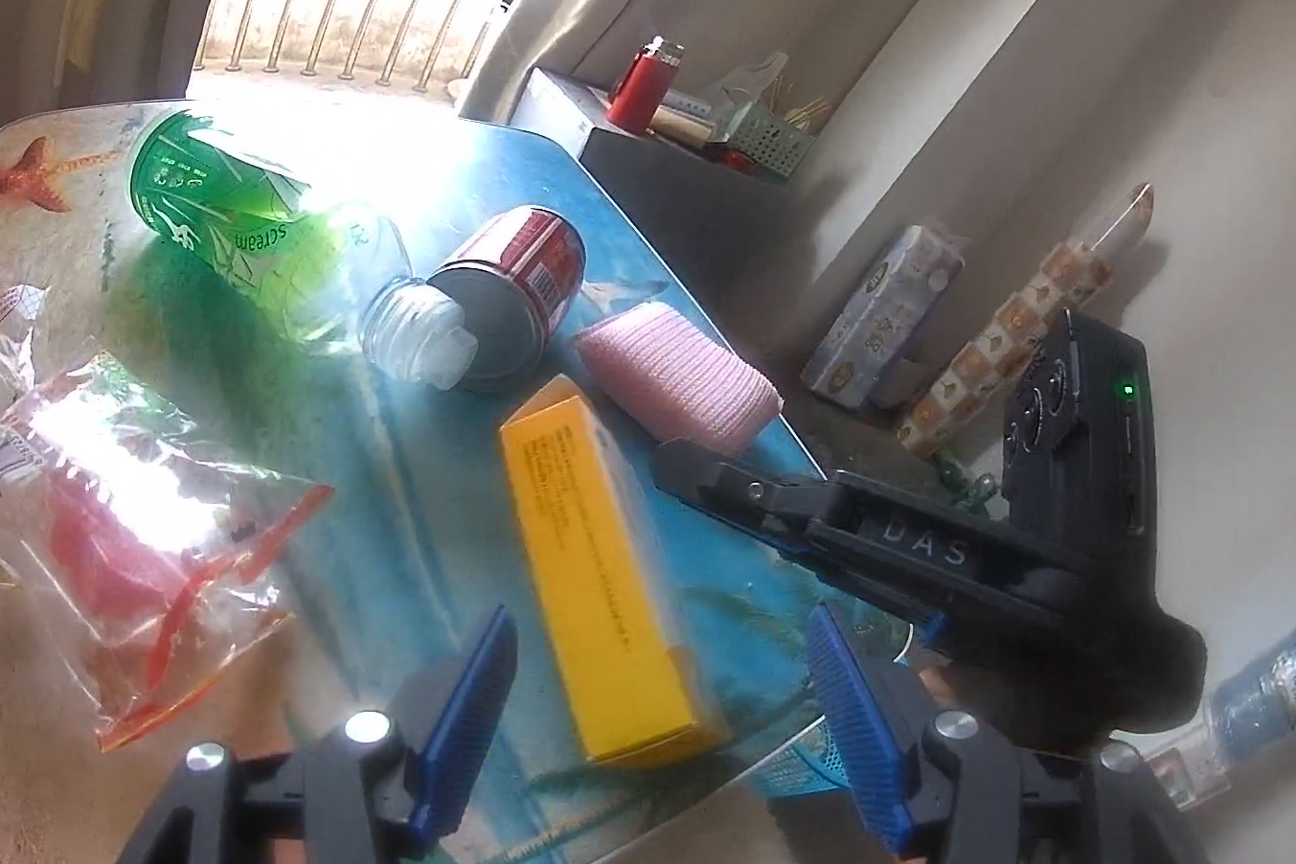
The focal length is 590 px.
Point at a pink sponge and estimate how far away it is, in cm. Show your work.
Pixel: (681, 386)
Endpoints: (600, 322), (752, 441)
Apparent span = sqrt((752 - 600)^2 + (441 - 322)^2) = 193 px
Physical span: about 10.4 cm
Depth = focal length * physical span / apparent span = 590 * 10.4 / 193 = 31.8 cm
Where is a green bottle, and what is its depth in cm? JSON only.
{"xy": [230, 212], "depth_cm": 18.5}
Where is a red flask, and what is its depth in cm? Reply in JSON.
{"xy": [643, 82], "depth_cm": 89.4}
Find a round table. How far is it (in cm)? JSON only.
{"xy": [432, 453], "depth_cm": 23.7}
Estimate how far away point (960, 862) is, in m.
0.051
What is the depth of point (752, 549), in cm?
30.1
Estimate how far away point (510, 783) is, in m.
0.169
